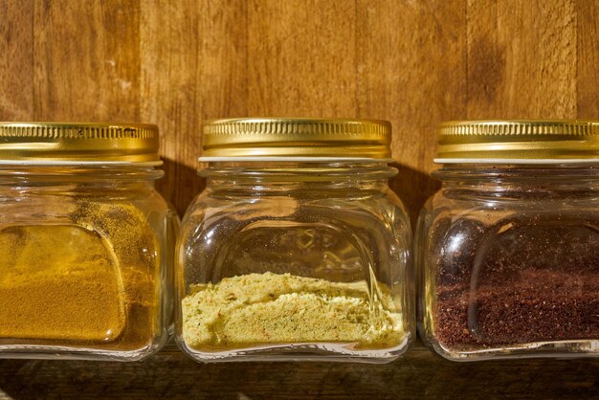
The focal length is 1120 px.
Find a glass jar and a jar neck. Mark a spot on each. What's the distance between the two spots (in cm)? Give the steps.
Glass jar: at (296, 245), depth ≈ 41.1 cm
Jar neck: at (297, 176), depth ≈ 41.5 cm
Gap in the image plane ≈ 2.5 cm
Depth gap = 41.5 − 41.1 = 0.4 cm
Straight-line distance = √(gap in the image plane² + depth gap²) = √(2.5² + 0.4²) = 2.5 cm
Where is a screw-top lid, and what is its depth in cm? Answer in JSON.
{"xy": [296, 139], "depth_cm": 40.0}
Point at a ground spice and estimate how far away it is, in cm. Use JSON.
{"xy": [289, 313], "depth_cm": 40.3}
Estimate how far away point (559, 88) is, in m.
0.470
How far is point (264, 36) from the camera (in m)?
0.470
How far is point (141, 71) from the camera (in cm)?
47.2
